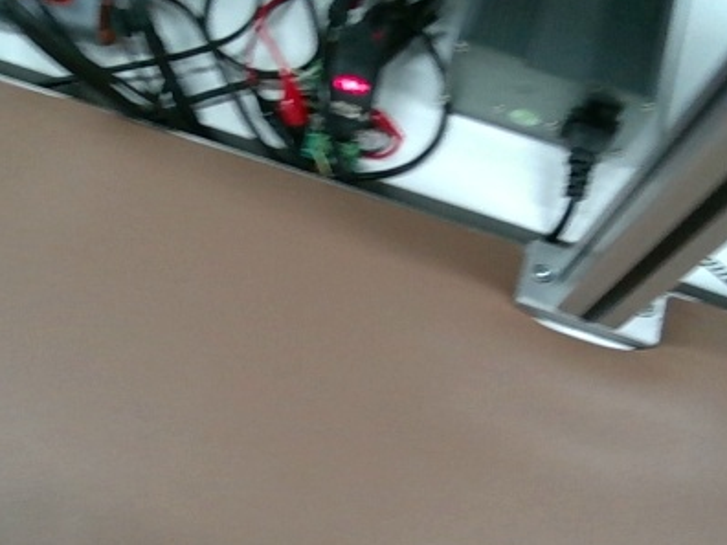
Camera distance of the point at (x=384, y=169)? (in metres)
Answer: 0.430
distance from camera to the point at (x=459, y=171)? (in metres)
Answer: 0.437
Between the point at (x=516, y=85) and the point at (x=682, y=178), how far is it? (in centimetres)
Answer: 18.5
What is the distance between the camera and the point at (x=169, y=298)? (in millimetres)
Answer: 379
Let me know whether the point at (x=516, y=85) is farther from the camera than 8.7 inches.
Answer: Yes.
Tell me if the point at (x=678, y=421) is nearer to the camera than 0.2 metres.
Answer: No.
